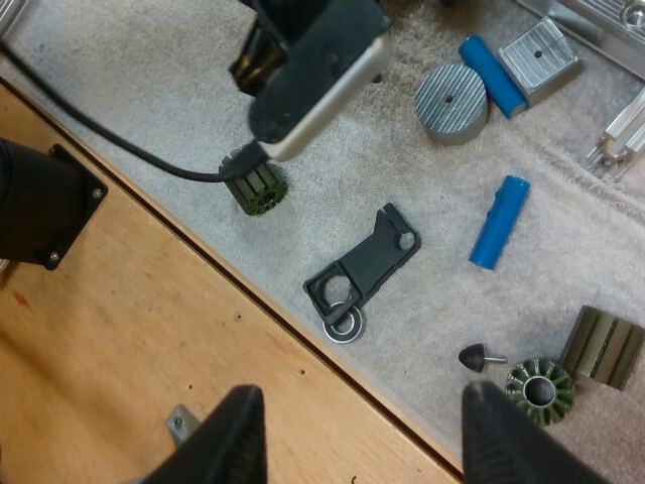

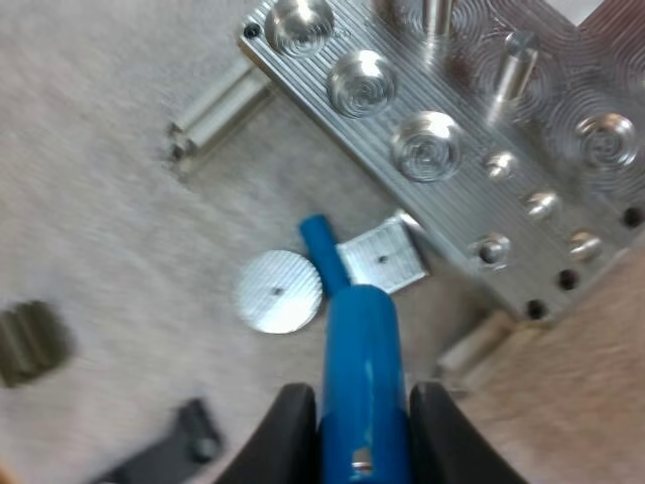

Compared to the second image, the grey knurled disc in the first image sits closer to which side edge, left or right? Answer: right
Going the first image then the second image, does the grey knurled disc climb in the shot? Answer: no
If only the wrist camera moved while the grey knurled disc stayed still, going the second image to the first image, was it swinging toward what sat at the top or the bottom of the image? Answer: the bottom
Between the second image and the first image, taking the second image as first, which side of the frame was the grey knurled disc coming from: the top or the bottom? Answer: the bottom
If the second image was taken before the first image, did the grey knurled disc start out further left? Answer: yes
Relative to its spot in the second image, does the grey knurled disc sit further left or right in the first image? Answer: right
